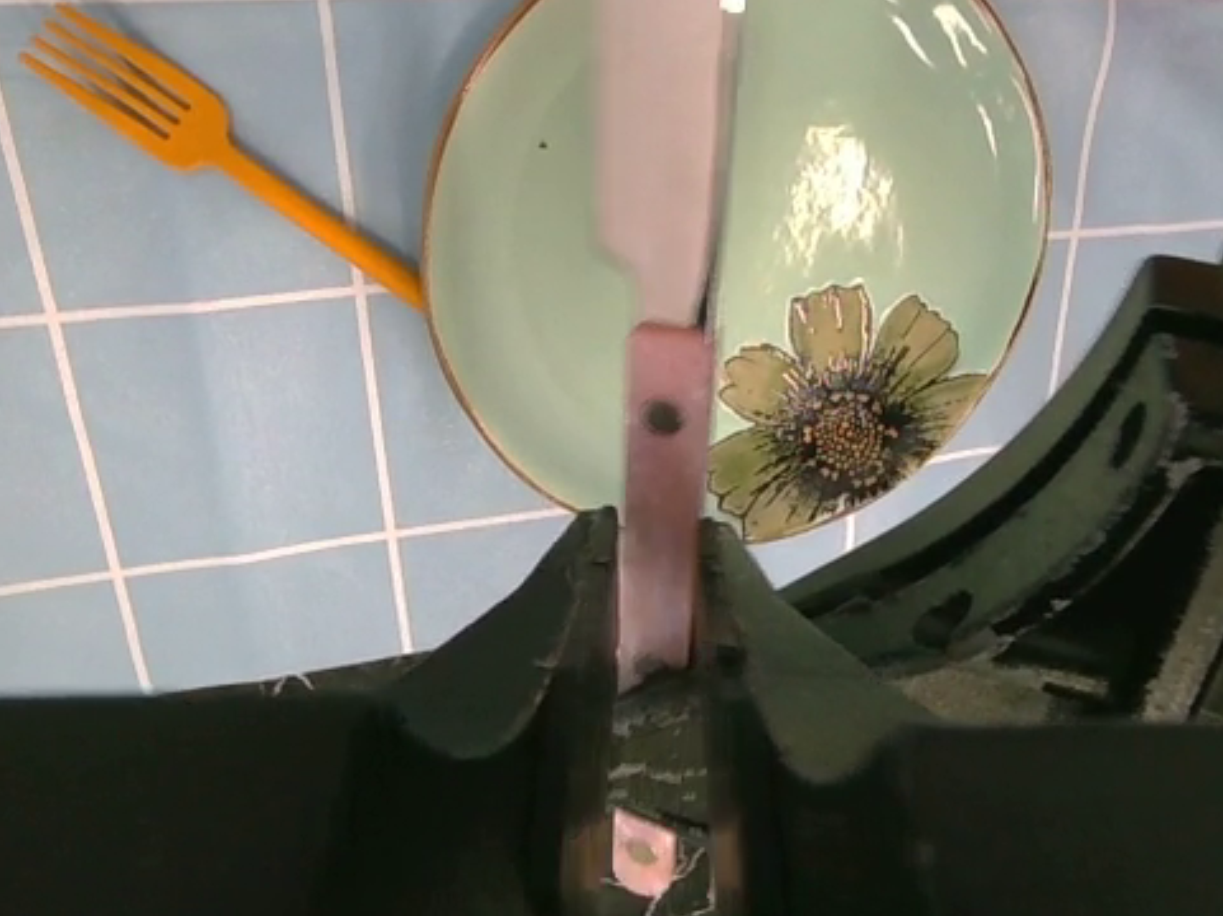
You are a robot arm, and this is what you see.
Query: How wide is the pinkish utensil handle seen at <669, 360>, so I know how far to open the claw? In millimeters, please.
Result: 11 mm.
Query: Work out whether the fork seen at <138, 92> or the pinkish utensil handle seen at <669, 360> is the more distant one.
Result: The fork.
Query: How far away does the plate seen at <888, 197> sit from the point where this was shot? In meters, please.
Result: 0.321 m.
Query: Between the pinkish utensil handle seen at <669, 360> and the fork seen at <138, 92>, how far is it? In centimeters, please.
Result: 20.5 cm.
